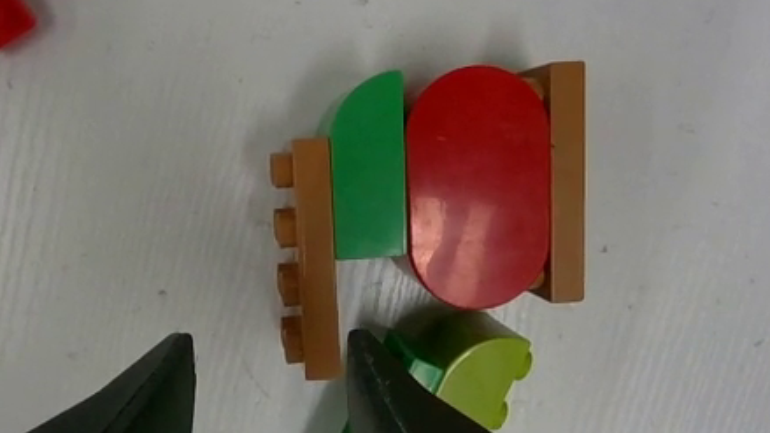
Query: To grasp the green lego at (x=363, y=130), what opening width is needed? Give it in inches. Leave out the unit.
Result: 0.7
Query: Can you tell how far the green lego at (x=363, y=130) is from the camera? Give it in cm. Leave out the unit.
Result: 17.5
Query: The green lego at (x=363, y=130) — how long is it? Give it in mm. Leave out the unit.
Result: 44
